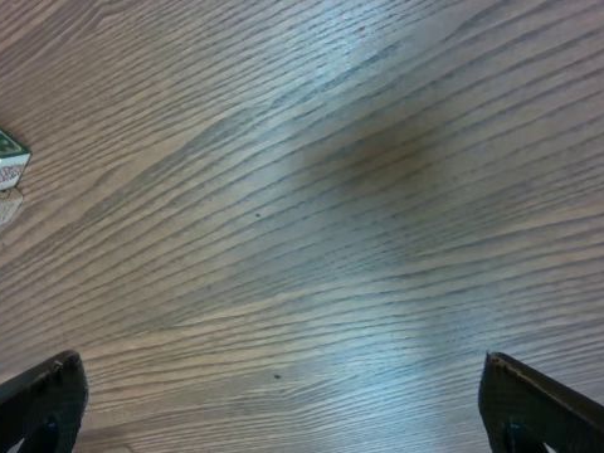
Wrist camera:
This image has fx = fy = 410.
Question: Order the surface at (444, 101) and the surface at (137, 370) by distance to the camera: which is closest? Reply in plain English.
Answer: Of the surface at (444, 101) and the surface at (137, 370), the camera is closer to the surface at (444, 101).

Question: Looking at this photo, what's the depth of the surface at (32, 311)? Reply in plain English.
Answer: The surface at (32, 311) sits 312 mm from the camera.

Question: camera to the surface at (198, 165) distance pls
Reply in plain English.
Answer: The surface at (198, 165) appears at a camera distance of 255 mm.

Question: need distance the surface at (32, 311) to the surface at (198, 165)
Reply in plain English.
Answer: The distance of the surface at (32, 311) from the surface at (198, 165) is about 192 mm.

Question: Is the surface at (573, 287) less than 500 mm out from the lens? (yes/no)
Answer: Yes.

